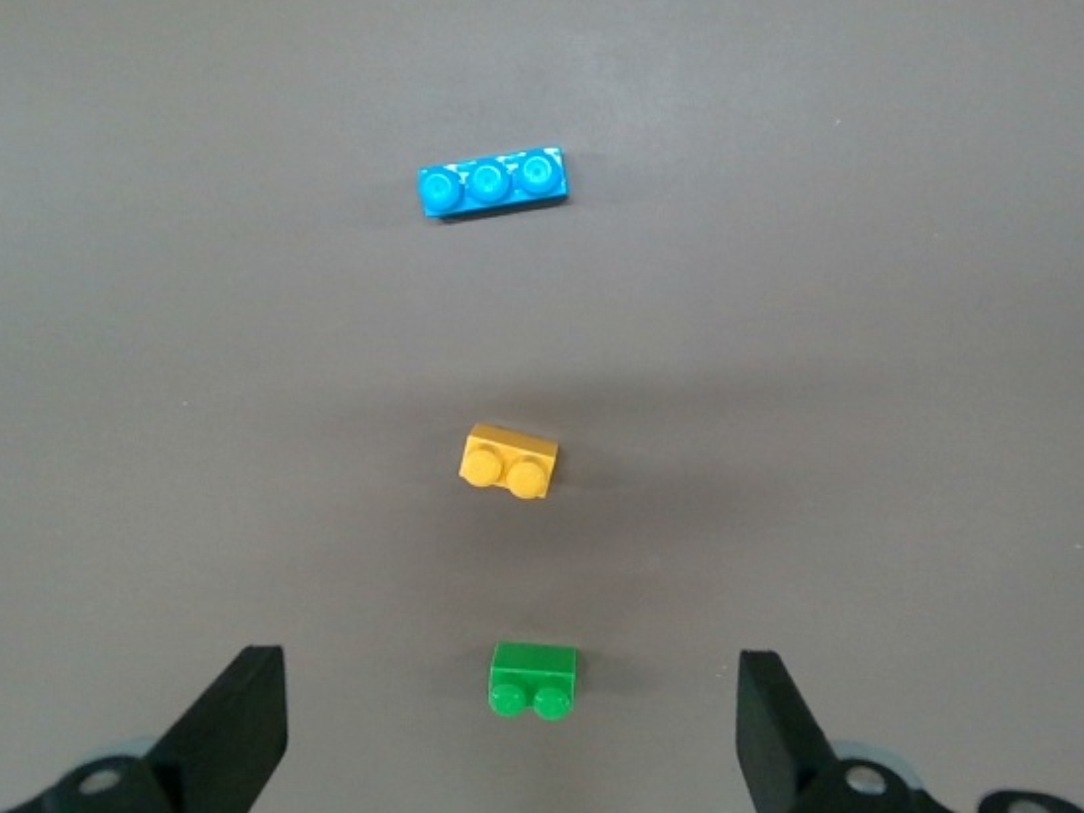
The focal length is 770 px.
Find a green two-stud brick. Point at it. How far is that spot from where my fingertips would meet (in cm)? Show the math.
Where the fingertips would meet: at (515, 666), depth ≈ 16.4 cm
Green two-stud brick: at (533, 677), depth ≈ 56.3 cm
Forward = object depth - fingertip depth = 56.3 - 16.4 = 39.9 cm
Right of the fingertips ≈ -1.2 cm
Down from the fingertips ≈ 15.9 cm
Distance = √(forward² + right² + down²) = √(39.9² + (-1.2)² + 15.9²) = 43.0 cm
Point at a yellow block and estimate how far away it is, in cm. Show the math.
Pixel: (511, 461)
Opposite edges: (463, 451), (553, 473)
Size in pixels = √((553 - 463)² + (473 - 451)²) = 93 px
Physical size ≈ 6.4 cm
Depth = focal length · physical size / size in pixels = 770 · 6.4 / 93 = 53.0 cm
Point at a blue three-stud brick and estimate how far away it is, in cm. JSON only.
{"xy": [491, 184], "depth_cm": 48.3}
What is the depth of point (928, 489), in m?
0.56
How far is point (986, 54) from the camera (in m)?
0.50
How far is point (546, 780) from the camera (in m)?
0.62
